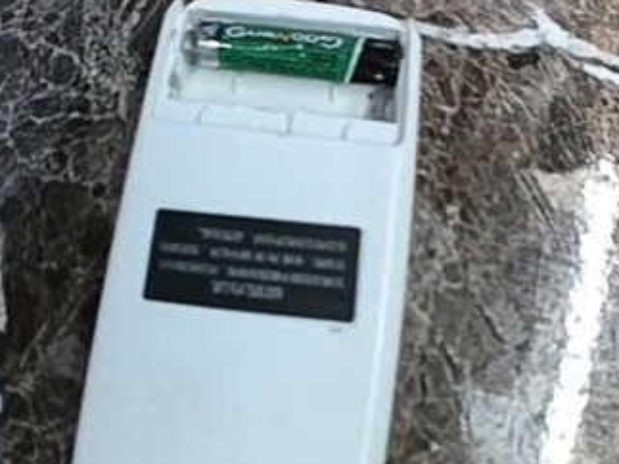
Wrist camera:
**distance from the surface at x=146, y=307 to the white remote control located at x=242, y=399?**
About 2.3 cm

**Which of the surface at x=146, y=307 and the surface at x=470, y=175 is the camera farther from?**
The surface at x=470, y=175

**For my depth test, please say which of the surface at x=543, y=267 and the white remote control located at x=242, y=399 is the farther object.**
The surface at x=543, y=267

